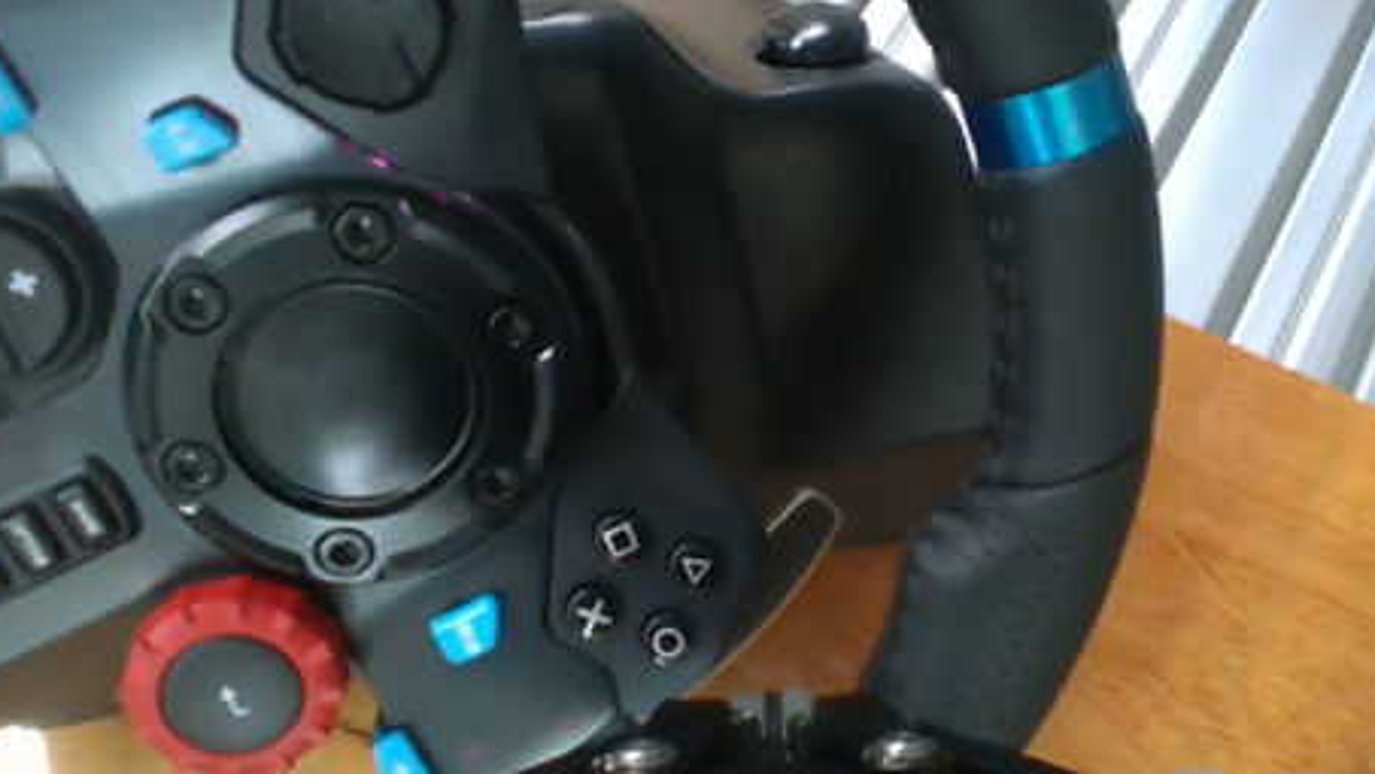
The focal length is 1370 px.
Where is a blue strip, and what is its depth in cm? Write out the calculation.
Pixel: (1060, 116)
Edges: (979, 146), (1126, 98)
Apparent size = √((1126 − 979)² + (146 − 98)²) = 155 px
Physical size ≈ 2.2 cm
Depth = focal length × physical size ÷ apparent size = 1370 × 2.2 ÷ 155 = 19.4 cm
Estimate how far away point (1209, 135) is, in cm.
46.6
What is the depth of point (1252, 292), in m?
0.437
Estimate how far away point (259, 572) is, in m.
0.230
